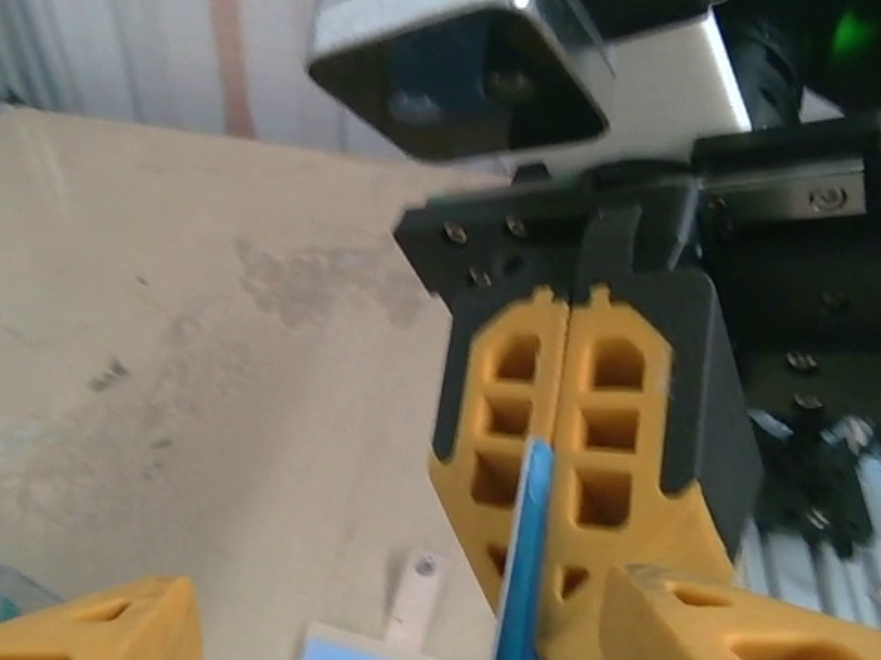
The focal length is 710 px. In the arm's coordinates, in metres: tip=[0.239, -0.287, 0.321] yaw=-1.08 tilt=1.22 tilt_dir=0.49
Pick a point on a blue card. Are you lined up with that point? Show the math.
Blue card: at (518, 626)
Where the gripper would land if lowered vertically: below the image
Gap right in the image ~ 0.021 m
Gap up in the image ~ 0.007 m
Image right, in the arm's axes = (cos(yaw), sin(yaw)) = (cos(-1.08), sin(-1.08)) = (0.471, -0.882)
Image up, in the arm's axes = (-sin(yaw), cos(yaw)) = (0.882, 0.471)
Move = gap right * image right + gap up * image up = 0.021 * (0.471, -0.882) + 0.007 * (0.882, 0.471) = (0.016, -0.015) m
New position = tip + move = (0.239, -0.287) + (0.016, -0.015) = (0.255, -0.302) m
Length of the move = sqrt(0.016**2 + (-0.015)**2) = 0.022 m
Lined up (within 0.02 m)? 0.022 >= 0.02, so no
